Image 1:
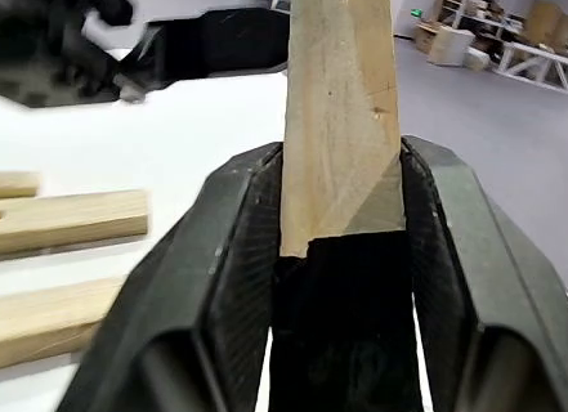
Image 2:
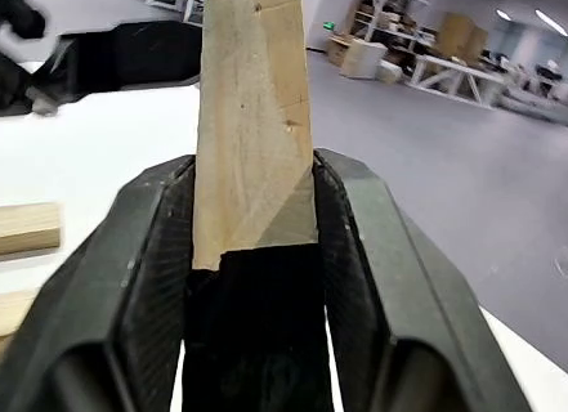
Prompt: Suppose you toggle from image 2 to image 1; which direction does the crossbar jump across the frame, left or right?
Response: right

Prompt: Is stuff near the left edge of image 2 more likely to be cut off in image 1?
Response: no

